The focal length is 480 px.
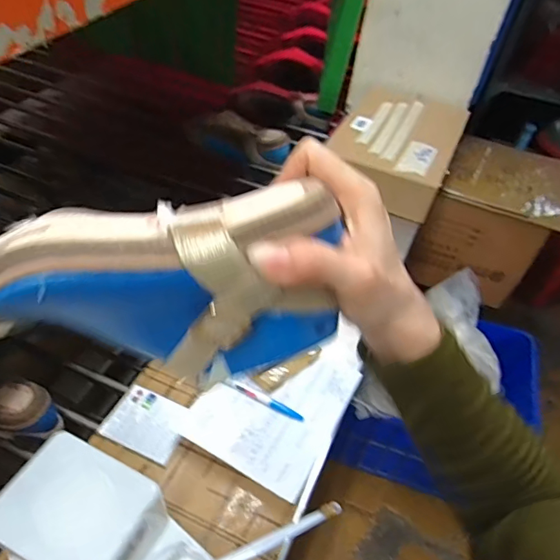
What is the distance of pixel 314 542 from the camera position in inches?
45.57

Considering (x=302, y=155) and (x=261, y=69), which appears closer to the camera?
(x=302, y=155)

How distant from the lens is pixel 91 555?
32.1 cm

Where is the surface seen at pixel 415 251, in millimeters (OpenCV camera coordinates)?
(349, -62, 1297)

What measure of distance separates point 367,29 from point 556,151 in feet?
3.397

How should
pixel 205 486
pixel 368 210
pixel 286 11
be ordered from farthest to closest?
pixel 286 11
pixel 205 486
pixel 368 210

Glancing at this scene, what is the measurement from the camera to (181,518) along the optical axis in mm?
439

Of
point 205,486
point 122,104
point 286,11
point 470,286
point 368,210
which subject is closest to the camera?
point 368,210

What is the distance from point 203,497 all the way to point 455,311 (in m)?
0.791

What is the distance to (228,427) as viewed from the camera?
0.503 metres

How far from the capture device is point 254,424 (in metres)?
0.520

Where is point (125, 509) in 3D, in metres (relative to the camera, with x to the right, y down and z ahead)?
(-0.121, 0.180, 0.347)

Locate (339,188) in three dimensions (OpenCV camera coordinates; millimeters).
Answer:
(31, -46, 268)

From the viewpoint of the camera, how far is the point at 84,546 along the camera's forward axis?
1.059 ft

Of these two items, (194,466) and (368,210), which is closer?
(368,210)

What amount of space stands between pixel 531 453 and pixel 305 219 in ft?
0.781

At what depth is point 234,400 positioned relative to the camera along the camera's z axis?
1.801 feet

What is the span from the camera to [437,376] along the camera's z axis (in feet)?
0.971

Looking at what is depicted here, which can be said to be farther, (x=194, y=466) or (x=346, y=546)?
(x=346, y=546)

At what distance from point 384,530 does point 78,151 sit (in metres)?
1.224

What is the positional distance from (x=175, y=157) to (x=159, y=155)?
48 millimetres

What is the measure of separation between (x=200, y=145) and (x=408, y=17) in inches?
18.22

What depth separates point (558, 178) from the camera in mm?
1314
